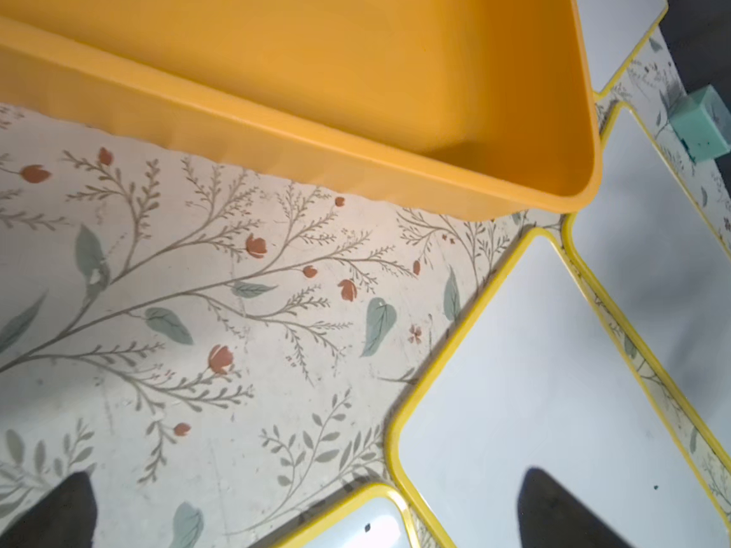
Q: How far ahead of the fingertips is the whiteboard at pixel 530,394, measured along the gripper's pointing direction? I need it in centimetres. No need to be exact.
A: 15
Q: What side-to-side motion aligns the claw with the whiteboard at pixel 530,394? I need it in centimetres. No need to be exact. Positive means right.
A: 15
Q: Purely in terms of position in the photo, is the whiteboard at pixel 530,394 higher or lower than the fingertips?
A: higher
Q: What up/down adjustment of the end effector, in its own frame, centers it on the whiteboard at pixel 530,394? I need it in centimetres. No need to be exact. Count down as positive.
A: 12
